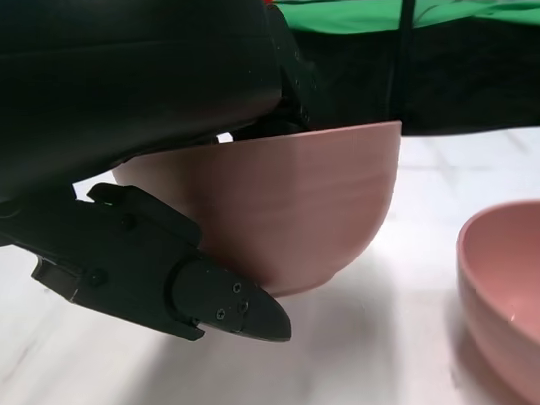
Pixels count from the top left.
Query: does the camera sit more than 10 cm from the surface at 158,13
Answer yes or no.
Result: no
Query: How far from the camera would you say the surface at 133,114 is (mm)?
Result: around 64 mm
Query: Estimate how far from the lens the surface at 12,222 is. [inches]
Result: around 2.9 in
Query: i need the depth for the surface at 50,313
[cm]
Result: around 21.5 cm
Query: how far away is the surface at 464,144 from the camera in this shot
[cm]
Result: around 44.0 cm
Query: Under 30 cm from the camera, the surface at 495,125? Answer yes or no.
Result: no
